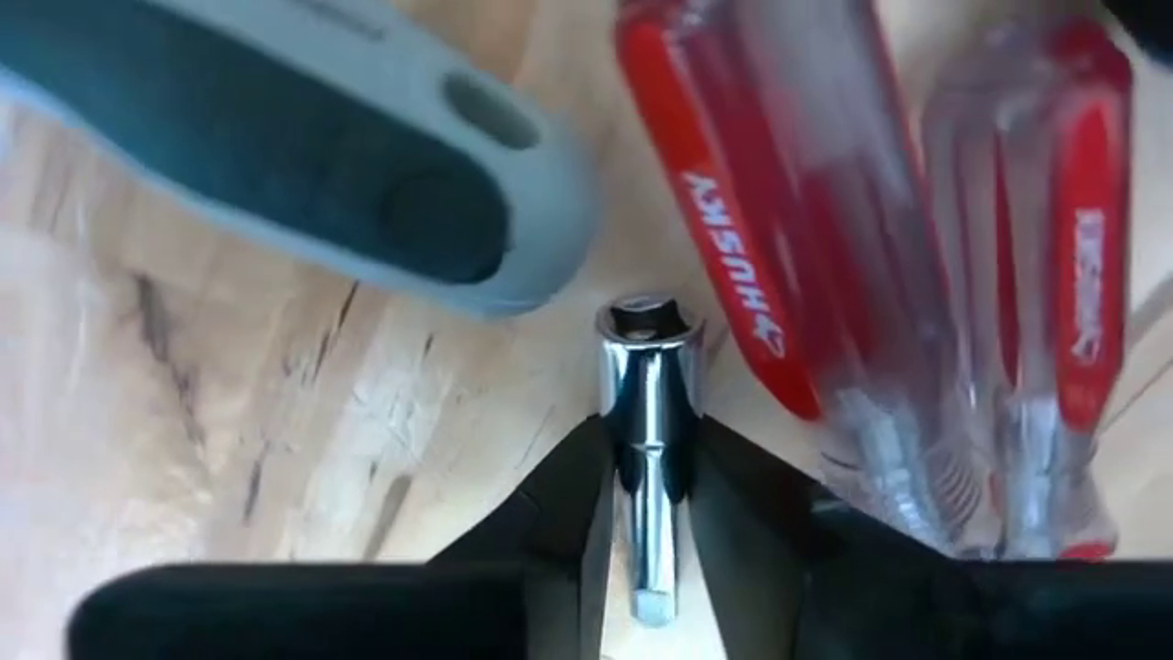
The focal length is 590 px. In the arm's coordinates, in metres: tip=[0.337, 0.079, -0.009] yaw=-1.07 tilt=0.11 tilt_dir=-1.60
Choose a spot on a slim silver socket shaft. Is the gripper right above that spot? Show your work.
Slim silver socket shaft: pixel (649, 431)
Where the gripper would land: (646, 431)
Offset right in the picture: about -0.002 m
Offset up in the picture: about 0.009 m
Picture right, in the arm's axes = (cos(yaw), sin(yaw)) = (cos(-1.07), sin(-1.07)) = (0.480, -0.877)
Picture up, in the arm's axes = (-sin(yaw), cos(yaw)) = (0.877, 0.480)
Move = offset right * picture right + offset up * picture up = -0.002 * (0.480, -0.877) + 0.009 * (0.877, 0.480) = (0.007, 0.006) m
New position = tip + move = (0.337, 0.079) + (0.007, 0.006) = (0.344, 0.085) m
Length of the move = sqrt(0.007^2 + 0.006^2) = 0.009 m
Lined up (within 0.02 m)? 0.009 < 0.02, so yes
